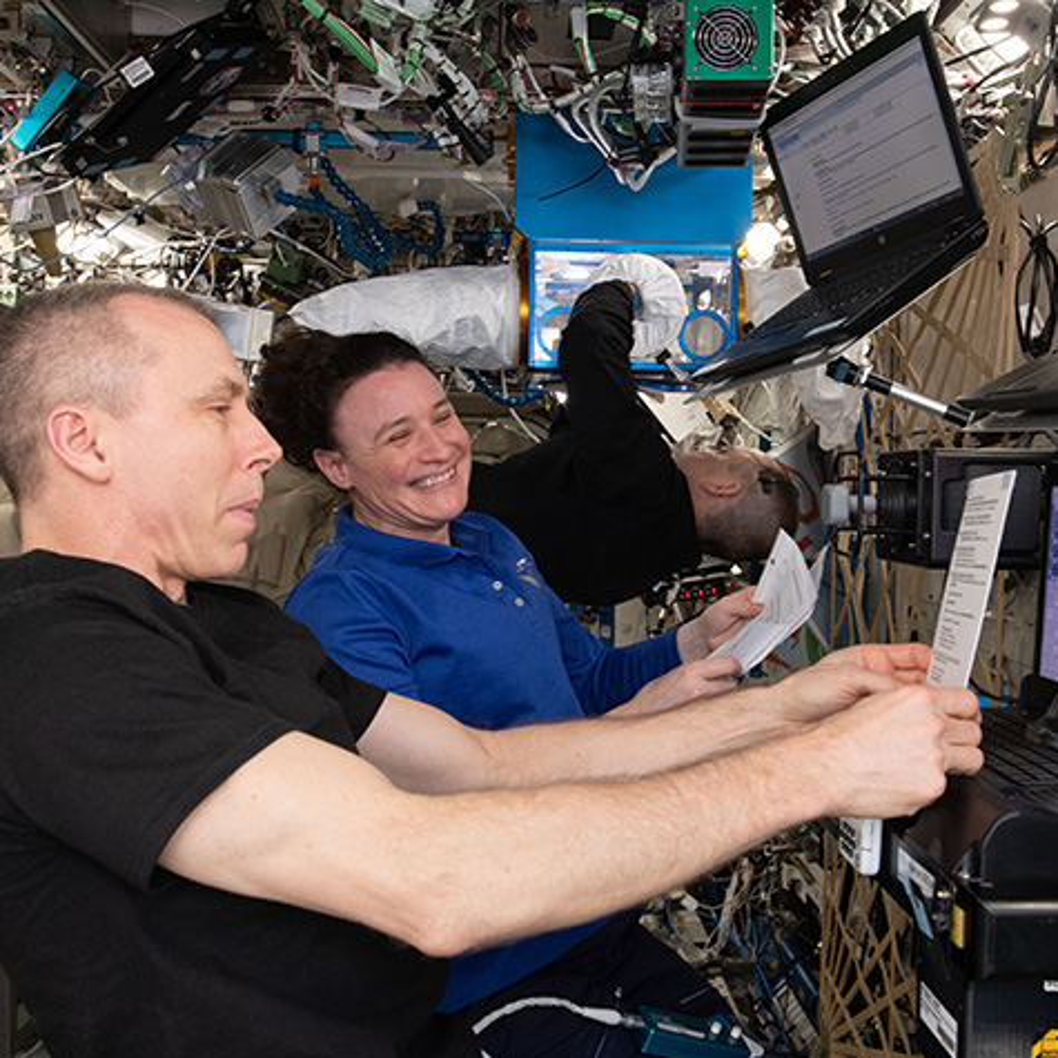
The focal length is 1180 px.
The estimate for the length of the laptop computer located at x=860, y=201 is 1.4ft.
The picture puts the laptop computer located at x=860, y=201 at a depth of 4.7ft.
